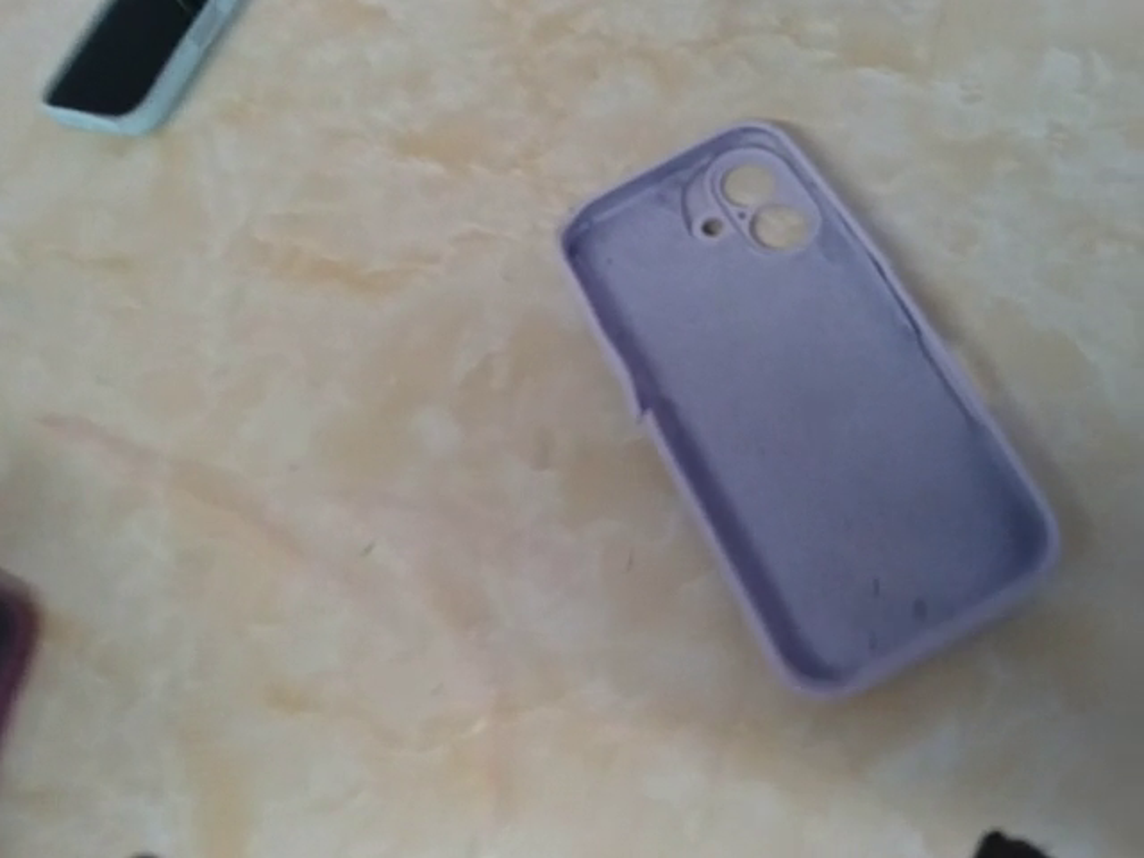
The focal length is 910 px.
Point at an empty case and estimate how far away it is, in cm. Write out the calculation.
Position in the image: (814, 420)
Edge pixels: (674, 475), (934, 333)
Size in the image = sqrt((934 - 674)^2 + (475 - 333)^2) = 296 px
Physical size: about 7.6 cm
Distance from the camera = focal length * physical size / size in the image = 910 * 7.6 / 296 = 23.4 cm
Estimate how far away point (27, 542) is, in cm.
28.2
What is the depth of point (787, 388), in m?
0.236
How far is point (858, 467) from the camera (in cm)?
22.4
